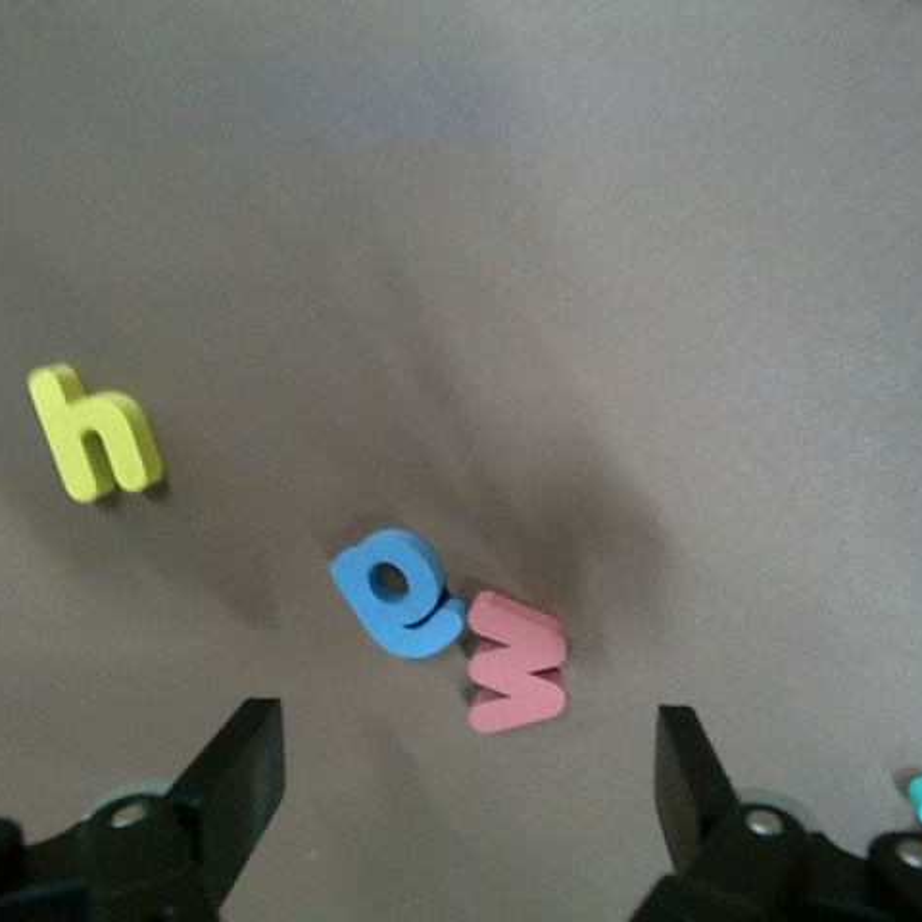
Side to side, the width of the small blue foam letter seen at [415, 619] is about 2.4 centimetres.
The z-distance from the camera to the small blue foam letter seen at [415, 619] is 18.3 centimetres.
